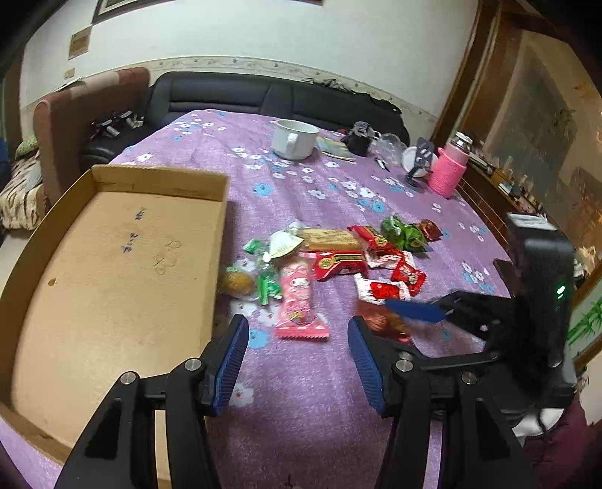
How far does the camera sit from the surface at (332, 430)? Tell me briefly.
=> The distance from the camera to the surface at (332, 430) is 0.130 m.
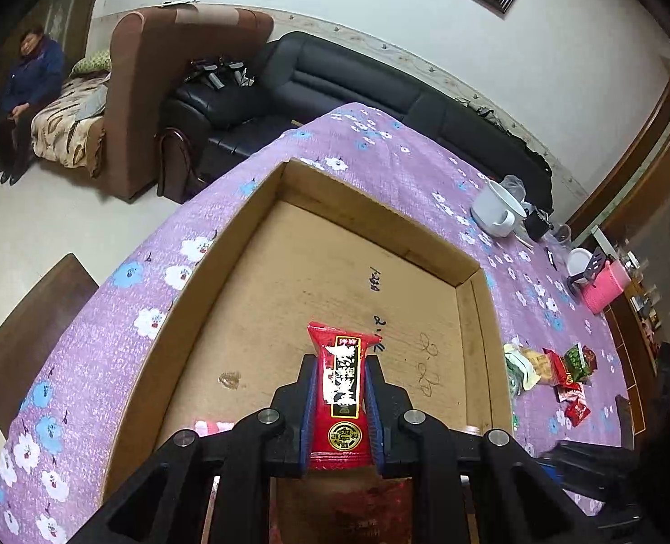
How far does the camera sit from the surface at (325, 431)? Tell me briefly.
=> The distance from the camera to the surface at (325, 431) is 0.096 m.
